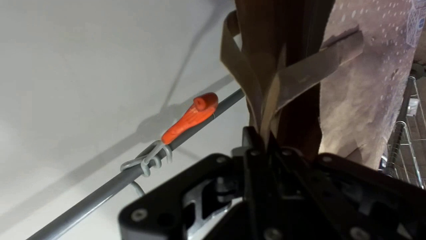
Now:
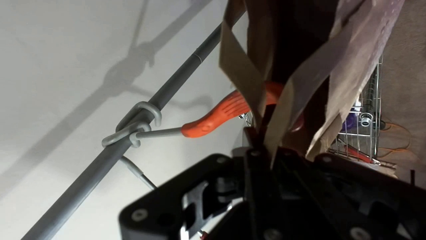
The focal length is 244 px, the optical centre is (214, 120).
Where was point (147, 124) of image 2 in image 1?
[159, 159]
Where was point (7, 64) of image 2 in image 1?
[72, 108]
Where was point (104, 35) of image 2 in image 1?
[142, 96]
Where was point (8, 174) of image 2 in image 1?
[51, 188]
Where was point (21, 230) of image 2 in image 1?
out of view
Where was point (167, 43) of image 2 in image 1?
hidden
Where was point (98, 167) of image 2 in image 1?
[112, 184]
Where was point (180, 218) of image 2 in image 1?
on the gripper
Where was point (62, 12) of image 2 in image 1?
[115, 78]
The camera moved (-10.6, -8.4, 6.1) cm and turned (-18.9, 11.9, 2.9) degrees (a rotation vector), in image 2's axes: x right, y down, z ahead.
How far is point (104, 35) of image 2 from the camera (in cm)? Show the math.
In image 1: (142, 96)
Lens distortion: small
Without the rotation = (142, 96) rotated by (18.9, -11.9, -2.9) degrees = (68, 8)
Disparity in x = 68 − 104 = -36 px
Pixels from centre = 68 − 214 = -146 px
Depth = (focal length × move right − pixels from centre × move ahead) / disparity = (244 × (-10.6) − (-146) × 6.1) / (-36) = (-2586.4 − (-890.6)) / (-36) = -1695.8 / (-36) = 47.1 cm
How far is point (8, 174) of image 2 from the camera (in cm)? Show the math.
In image 1: (51, 188)
Lens distortion: small
Without the rotation = (51, 188) rotated by (18.9, -11.9, -2.9) degrees = (-23, 121)
Disparity in y = 121 − 174 = -53 px
Pixels from centre = 121 − 120 = 1 px
Depth = (focal length × move down − pixels from centre × move ahead) / disparity = (244 × (-8.4) − 1 × 6.1) / (-53) = (-2049.6 − 6.1) / (-53) = -2055.7 / (-53) = 38.8 cm
